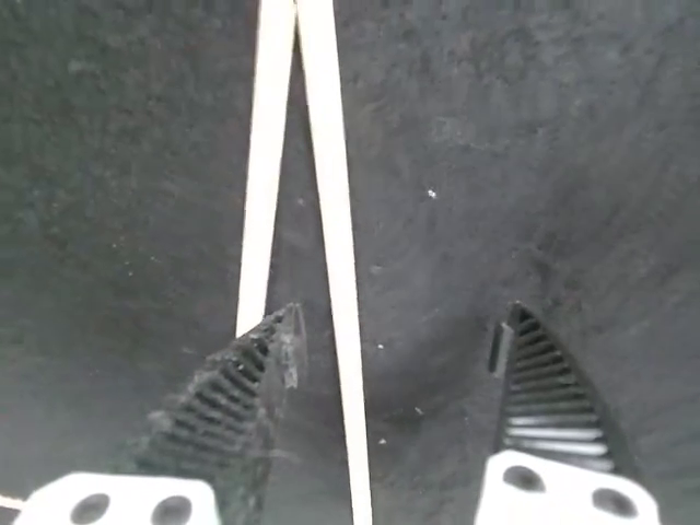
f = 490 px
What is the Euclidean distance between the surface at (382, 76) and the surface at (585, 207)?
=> Around 0.058 m, point to point.
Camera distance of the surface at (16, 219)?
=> Roughly 0.114 m from the viewpoint.
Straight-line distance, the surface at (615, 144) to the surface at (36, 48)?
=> About 0.125 m.
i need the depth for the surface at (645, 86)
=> That's 0.108 m.
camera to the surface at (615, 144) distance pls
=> Roughly 0.113 m.
